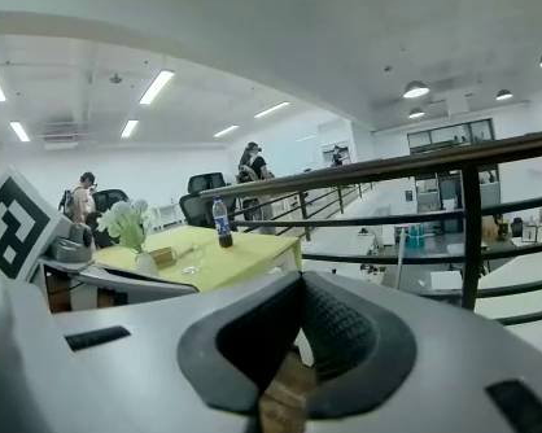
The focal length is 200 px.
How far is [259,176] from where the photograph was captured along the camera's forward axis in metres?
2.862

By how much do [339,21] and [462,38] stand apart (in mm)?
2703

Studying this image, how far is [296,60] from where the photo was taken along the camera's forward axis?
7.187 feet

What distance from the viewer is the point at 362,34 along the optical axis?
2.330 metres

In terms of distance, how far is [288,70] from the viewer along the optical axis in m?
2.140

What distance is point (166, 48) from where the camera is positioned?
115.8 cm

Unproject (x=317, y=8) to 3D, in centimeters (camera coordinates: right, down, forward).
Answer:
(60.3, -315.7, 191.7)

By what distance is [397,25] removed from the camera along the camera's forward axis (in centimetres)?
194.8

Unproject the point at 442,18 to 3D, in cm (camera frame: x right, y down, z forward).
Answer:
(289.5, -329.0, 148.1)

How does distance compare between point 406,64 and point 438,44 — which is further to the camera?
point 406,64

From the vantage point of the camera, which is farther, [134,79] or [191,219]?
[134,79]

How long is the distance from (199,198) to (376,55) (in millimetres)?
4308

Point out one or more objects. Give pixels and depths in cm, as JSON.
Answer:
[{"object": "handle", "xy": [402, 256], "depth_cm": 69.6}]

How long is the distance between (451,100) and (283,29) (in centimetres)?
531.4

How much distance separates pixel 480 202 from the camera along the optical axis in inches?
17.74

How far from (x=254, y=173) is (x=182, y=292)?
268.1 centimetres

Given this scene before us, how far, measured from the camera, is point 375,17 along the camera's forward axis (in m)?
1.905

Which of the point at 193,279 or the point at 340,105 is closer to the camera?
the point at 193,279
